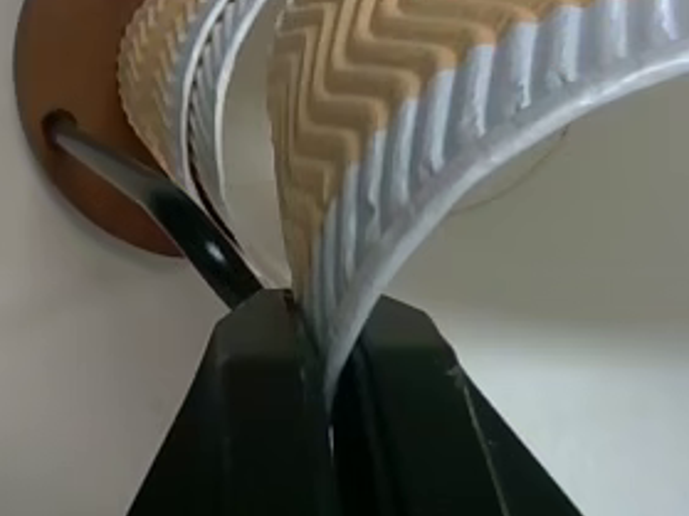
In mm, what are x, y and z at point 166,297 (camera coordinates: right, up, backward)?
(-55, -12, -296)

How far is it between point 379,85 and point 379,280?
20mm

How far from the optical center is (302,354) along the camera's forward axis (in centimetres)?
7.8

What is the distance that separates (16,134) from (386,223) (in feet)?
0.674

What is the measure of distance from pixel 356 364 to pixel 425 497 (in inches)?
0.51

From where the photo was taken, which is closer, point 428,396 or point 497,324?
point 428,396

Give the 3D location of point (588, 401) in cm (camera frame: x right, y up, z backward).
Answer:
(2.9, -1.7, -12.5)

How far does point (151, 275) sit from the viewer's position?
29.2 cm

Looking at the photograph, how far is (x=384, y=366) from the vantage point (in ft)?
0.247

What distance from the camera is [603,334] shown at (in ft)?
0.416

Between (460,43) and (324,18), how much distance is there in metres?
0.028

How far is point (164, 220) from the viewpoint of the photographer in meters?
0.151

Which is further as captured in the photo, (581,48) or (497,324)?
(497,324)

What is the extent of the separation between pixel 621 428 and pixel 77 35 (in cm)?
18.6

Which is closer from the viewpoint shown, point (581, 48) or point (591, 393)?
point (581, 48)

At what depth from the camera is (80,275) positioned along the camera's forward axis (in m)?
0.281

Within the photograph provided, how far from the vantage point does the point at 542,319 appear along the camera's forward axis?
132 millimetres

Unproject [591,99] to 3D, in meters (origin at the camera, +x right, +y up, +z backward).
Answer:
(0.018, 0.012, -0.073)

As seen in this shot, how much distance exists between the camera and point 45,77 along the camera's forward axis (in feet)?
0.831

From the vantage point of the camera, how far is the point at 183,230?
0.483ft

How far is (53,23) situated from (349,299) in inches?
7.83
